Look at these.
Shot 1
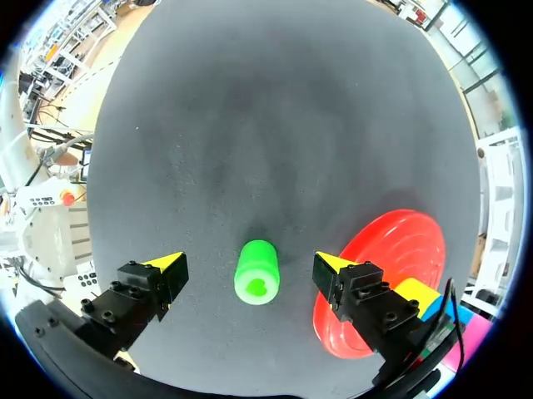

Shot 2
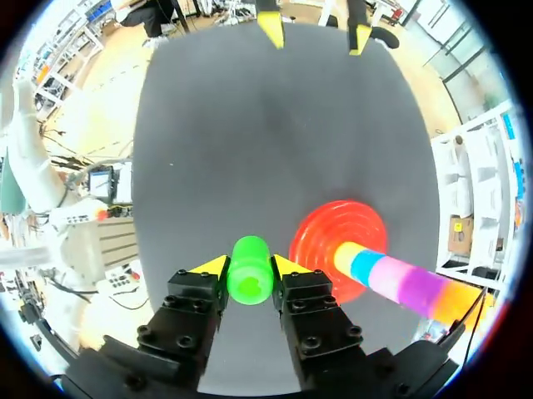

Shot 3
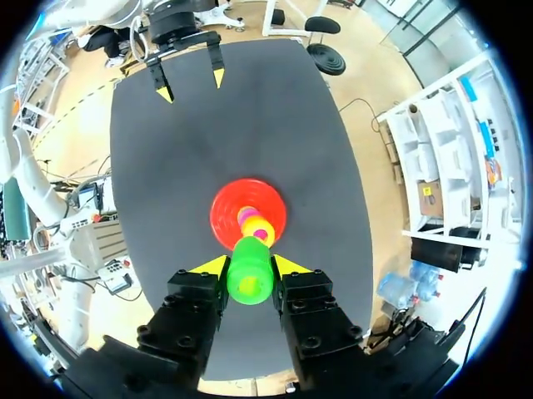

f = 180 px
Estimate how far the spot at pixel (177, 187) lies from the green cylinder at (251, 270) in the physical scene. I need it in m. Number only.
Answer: 0.360
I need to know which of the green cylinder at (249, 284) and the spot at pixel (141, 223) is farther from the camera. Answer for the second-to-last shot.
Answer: spot at pixel (141, 223)
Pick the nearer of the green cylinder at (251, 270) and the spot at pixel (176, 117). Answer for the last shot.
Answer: green cylinder at (251, 270)
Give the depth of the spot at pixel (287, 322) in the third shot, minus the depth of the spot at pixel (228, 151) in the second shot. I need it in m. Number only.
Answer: -0.204
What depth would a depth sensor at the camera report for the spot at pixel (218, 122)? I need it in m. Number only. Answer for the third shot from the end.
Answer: 0.134
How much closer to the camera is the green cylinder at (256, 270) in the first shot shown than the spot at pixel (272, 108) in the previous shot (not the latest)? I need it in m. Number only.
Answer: 0.192
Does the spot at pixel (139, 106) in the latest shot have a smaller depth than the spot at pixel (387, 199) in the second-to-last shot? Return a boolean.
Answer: False
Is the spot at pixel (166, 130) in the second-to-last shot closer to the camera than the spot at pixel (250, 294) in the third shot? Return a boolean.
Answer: False
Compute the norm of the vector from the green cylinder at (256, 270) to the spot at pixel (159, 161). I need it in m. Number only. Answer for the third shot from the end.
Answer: 0.123
